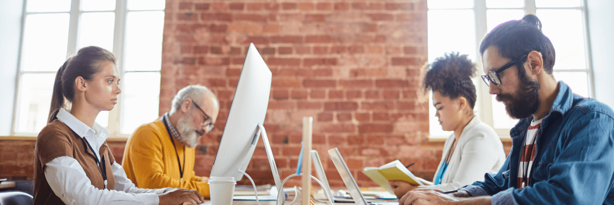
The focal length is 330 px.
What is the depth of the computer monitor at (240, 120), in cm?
89.7
